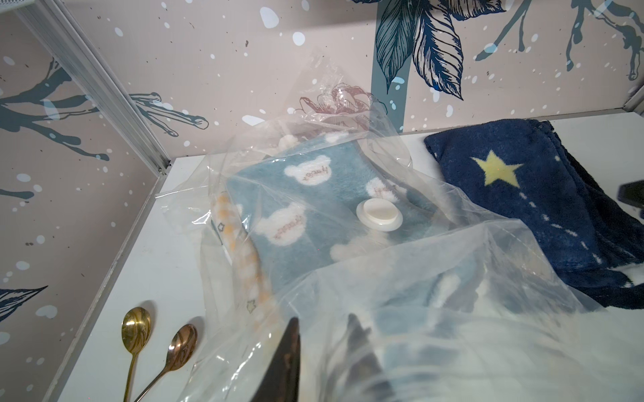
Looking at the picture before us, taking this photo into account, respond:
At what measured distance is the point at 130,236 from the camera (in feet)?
1.608

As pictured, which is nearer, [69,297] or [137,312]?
[137,312]

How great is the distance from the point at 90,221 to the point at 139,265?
135 millimetres

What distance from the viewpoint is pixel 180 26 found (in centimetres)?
41.1

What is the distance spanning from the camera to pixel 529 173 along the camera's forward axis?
1.270 ft

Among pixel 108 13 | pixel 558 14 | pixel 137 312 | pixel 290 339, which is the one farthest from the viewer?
pixel 558 14

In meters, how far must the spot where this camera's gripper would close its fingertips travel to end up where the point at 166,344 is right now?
0.341

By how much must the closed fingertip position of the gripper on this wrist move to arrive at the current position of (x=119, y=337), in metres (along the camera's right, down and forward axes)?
(-0.291, 0.141, 0.231)

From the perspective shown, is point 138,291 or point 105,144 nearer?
point 138,291

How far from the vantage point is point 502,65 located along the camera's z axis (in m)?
0.503

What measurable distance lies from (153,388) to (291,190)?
0.296 metres

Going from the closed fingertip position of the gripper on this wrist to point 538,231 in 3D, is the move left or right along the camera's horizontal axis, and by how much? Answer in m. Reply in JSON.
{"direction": "right", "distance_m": 0.323}

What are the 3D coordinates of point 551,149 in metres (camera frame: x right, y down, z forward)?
(0.409, -0.078, 0.398)

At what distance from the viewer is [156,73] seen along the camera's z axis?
463 mm

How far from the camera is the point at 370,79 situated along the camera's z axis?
1.657ft

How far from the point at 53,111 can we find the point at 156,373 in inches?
16.94

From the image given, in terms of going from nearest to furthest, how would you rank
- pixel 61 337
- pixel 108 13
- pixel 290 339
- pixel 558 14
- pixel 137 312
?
1. pixel 290 339
2. pixel 137 312
3. pixel 61 337
4. pixel 108 13
5. pixel 558 14

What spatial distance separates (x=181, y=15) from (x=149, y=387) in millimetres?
542

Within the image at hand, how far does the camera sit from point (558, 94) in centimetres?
55.2

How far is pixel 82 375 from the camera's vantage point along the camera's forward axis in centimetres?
30.3

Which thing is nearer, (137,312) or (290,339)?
(290,339)

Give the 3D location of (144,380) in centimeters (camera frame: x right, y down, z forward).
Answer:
(-22.9, 22.4, 29.3)

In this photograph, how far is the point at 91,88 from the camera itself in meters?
0.429

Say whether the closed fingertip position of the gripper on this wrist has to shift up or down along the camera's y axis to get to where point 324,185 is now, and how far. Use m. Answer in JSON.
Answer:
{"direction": "up", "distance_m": 0.065}

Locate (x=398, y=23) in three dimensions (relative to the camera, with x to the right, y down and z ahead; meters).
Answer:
(0.152, -0.315, 0.438)

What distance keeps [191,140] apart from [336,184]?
1.467 ft

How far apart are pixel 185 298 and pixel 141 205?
311mm
